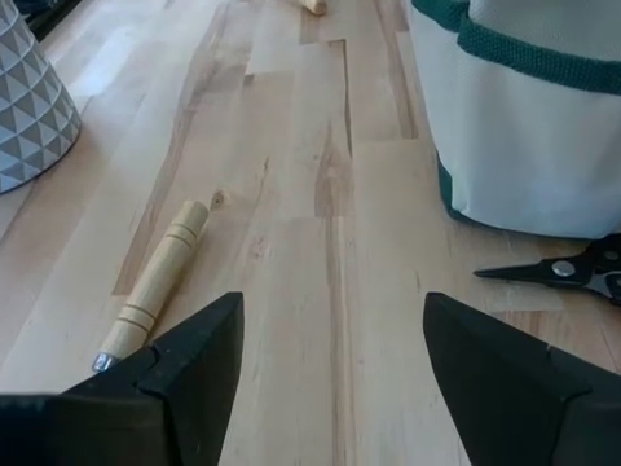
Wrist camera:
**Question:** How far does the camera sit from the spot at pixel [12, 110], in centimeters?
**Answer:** That's 27.0cm.

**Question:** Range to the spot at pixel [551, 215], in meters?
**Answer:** The depth is 0.178m.

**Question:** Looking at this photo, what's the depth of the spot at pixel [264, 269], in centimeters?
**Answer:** Close to 21.8cm.

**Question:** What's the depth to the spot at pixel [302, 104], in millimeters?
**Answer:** Looks like 316mm.

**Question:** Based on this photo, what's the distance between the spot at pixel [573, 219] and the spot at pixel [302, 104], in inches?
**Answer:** approx 8.0in

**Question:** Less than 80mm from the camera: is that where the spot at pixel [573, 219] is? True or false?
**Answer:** False.

